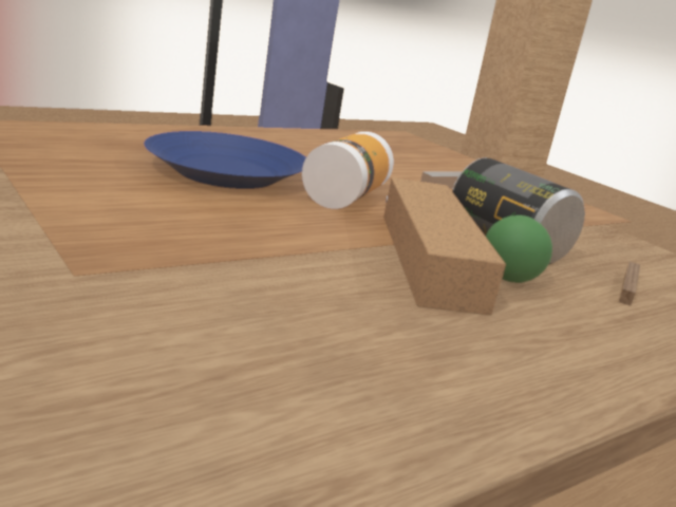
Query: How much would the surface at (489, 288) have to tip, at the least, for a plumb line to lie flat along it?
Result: 0 degrees
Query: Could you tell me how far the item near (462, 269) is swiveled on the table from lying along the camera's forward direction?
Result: 7 degrees
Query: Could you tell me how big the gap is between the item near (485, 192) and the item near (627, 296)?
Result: 51 millimetres
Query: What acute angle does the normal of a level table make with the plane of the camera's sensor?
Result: 21 degrees
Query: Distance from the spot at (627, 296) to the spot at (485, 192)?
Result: 156 millimetres
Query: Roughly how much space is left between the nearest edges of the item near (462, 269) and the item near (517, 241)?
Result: 9 millimetres
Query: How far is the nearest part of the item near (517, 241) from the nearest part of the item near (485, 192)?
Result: 6 millimetres
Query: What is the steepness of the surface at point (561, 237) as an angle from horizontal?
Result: 90 degrees
